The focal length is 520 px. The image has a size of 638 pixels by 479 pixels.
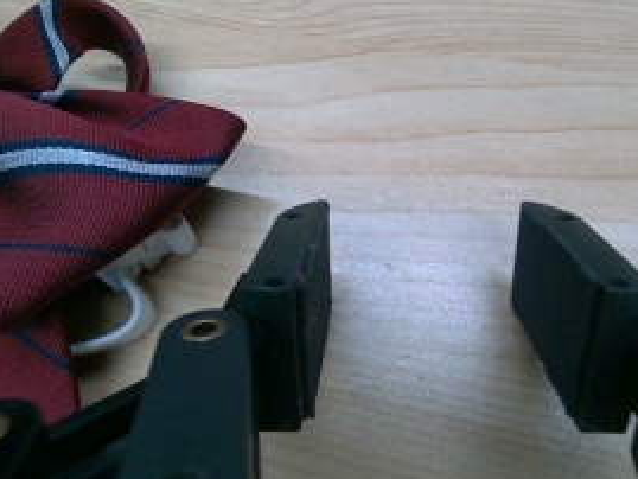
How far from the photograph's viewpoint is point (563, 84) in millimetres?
136

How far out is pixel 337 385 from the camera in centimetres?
10.7

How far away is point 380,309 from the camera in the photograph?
11.3cm

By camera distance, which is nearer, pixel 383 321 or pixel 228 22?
pixel 383 321

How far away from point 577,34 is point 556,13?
0.010 m

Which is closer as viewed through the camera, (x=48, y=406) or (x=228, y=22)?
(x=48, y=406)

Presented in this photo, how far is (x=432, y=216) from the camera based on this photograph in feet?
0.398

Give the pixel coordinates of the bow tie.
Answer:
(8, 190)

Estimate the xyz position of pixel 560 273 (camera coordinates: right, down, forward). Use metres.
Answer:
(0.038, 0.005, 0.076)

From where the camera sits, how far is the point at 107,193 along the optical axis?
9.8 cm

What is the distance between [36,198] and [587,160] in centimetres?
12.1

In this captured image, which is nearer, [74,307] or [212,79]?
[74,307]

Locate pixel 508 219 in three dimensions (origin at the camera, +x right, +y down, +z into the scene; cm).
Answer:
(4.5, -0.5, 11.9)

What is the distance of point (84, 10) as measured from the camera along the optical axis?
0.137 meters

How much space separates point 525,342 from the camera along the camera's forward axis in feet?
0.347

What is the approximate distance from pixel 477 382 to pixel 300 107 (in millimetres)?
84

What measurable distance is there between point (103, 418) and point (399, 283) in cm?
6.7

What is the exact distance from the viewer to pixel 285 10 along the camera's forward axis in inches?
6.26
